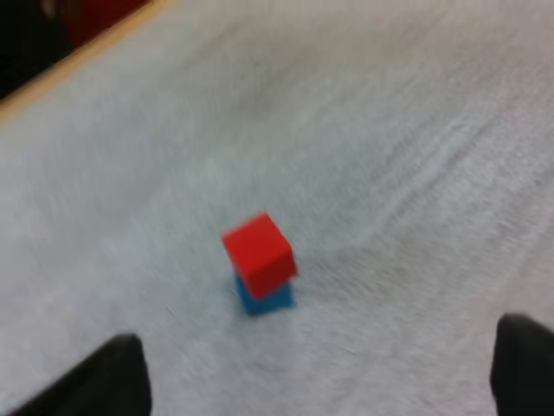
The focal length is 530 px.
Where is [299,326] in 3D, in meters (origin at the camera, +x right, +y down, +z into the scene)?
(0.009, 0.089, 0.433)

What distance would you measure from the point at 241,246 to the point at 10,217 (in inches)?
11.70

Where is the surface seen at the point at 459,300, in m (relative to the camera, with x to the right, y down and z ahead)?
(0.138, 0.067, 0.426)

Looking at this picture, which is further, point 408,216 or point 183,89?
point 183,89

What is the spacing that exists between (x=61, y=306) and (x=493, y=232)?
1.276 feet

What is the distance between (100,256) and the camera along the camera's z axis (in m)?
0.506

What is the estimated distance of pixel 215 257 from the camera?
487mm

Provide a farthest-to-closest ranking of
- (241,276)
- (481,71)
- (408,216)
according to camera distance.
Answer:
(481,71)
(408,216)
(241,276)

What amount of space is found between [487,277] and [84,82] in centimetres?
52.8

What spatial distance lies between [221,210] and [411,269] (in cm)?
19.2

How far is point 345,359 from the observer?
1.346 feet

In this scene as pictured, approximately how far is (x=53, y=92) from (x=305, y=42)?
1.057 feet

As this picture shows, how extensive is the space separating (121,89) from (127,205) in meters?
0.185

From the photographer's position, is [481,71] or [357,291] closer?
[357,291]

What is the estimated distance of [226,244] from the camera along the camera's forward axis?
39.5 centimetres

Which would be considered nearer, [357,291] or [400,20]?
[357,291]

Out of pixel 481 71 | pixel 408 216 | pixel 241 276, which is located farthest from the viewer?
pixel 481 71

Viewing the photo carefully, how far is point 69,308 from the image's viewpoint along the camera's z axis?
1.560 feet

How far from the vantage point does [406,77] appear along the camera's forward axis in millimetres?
592

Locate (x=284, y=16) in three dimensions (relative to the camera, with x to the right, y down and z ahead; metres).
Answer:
(-0.005, -0.257, 0.680)

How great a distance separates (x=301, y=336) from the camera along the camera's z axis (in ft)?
1.401

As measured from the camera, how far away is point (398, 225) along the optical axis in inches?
18.79

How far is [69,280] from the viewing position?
49.4cm
